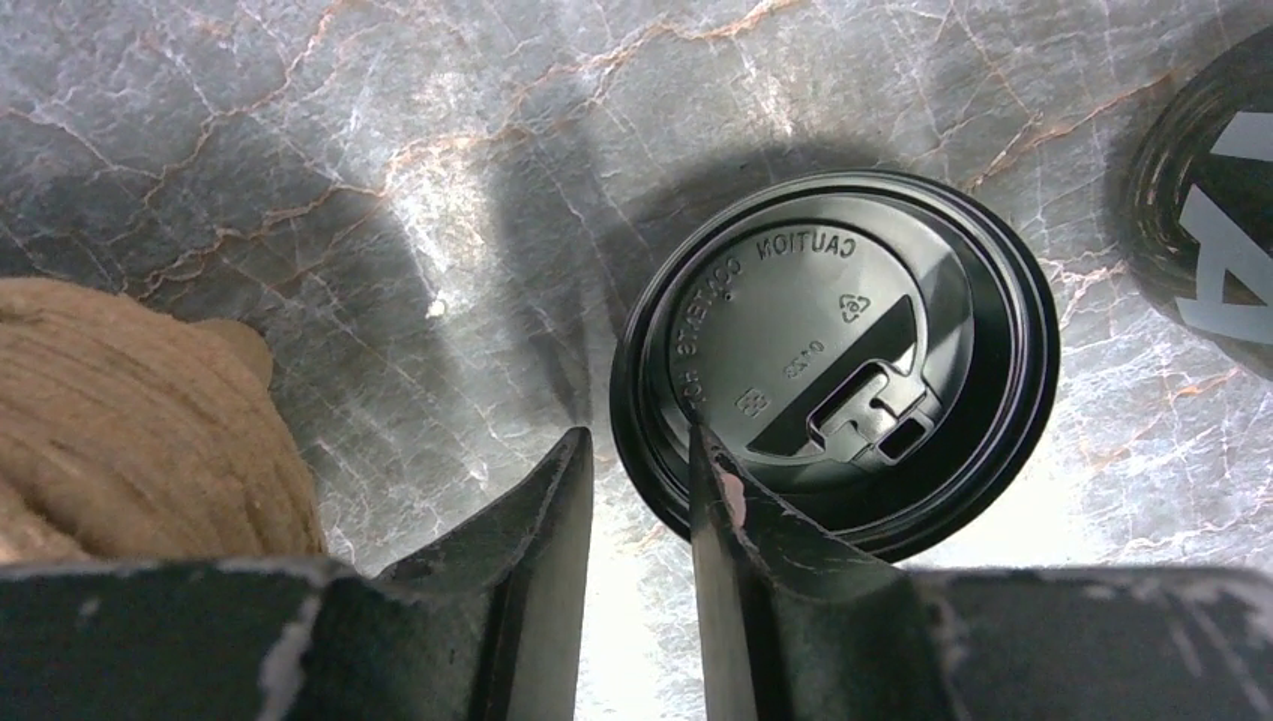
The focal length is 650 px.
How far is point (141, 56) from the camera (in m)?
0.11
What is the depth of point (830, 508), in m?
0.16
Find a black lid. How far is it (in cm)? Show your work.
Position in the image: (841, 326)
Edge pixels: (624, 335), (1054, 385)
Size in pixels = sqrt((1054 - 624)^2 + (385 - 335)^2) = 433 px
Physical size ≈ 9.3 cm
Depth = focal length * physical size / size in pixels = 650 * 9.3 / 433 = 14.0 cm
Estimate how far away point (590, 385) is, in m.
0.15
